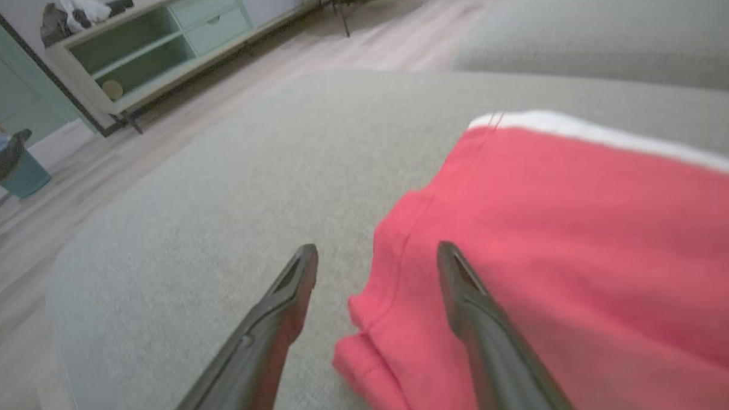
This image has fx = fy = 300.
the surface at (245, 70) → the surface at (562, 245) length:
8ft.
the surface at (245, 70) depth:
7ft.
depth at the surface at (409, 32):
6ft.
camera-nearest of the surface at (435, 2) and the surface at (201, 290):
The surface at (201, 290).
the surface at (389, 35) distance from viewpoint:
6ft.
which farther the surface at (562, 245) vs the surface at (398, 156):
The surface at (398, 156).
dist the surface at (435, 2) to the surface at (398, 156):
7ft.
